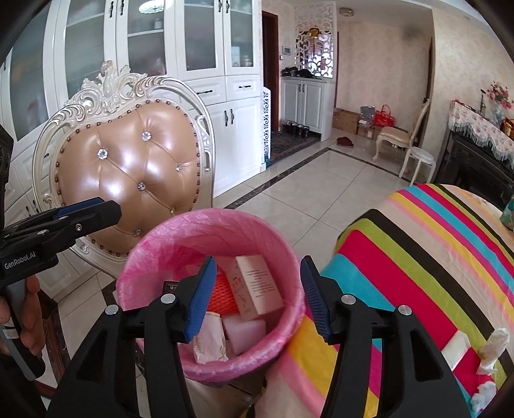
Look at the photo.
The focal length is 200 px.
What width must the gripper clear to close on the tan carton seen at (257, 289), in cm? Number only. 6.8
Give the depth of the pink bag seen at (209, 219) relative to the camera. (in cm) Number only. 30.9
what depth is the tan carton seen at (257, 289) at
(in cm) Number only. 27.3
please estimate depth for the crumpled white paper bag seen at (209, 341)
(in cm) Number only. 23.6
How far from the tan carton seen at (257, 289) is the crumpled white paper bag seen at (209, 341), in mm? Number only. 107
